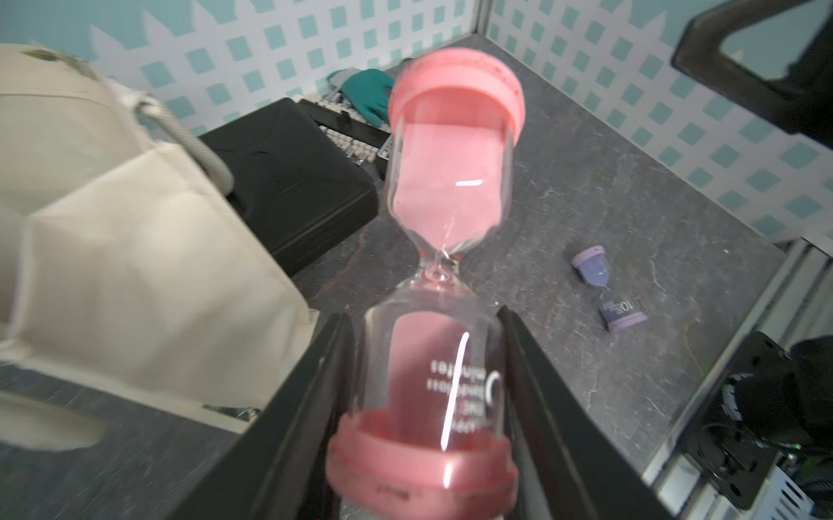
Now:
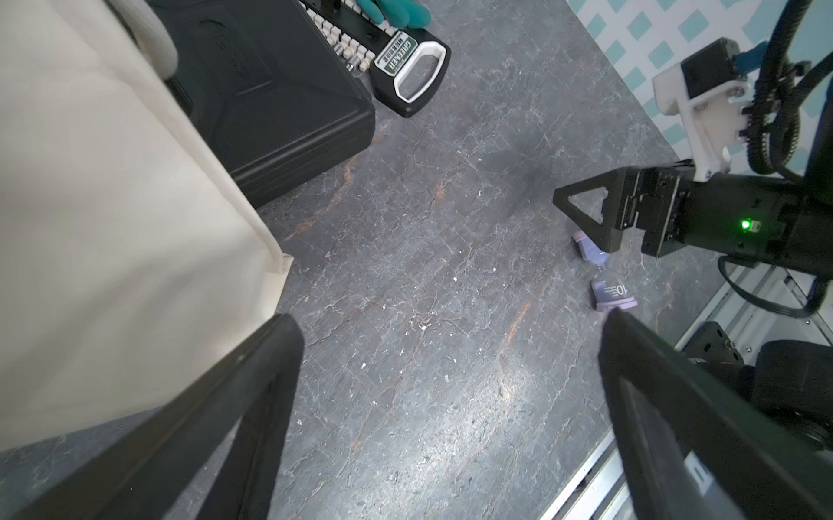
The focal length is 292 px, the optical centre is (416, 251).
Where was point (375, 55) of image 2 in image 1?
[378, 149]
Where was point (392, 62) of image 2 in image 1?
[391, 151]
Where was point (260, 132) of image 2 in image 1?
[291, 219]
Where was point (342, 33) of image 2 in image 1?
[353, 139]
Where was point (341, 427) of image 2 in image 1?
hidden
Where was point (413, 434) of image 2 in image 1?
hidden
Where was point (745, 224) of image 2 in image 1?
moved
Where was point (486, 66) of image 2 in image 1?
hidden
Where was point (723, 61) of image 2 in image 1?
moved
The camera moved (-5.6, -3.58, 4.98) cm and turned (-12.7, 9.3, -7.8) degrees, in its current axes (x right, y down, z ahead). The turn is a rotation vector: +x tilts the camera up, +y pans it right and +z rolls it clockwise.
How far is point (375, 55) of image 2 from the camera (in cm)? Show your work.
Match in image 1: (378, 149)
Lens distortion: small, but non-square pixels can throw off triangulation
Depth ~ 35.7 cm
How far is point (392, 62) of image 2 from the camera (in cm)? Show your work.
Match in image 1: (391, 151)
Lens distortion: small, but non-square pixels can throw off triangulation
Depth ~ 35.7 cm
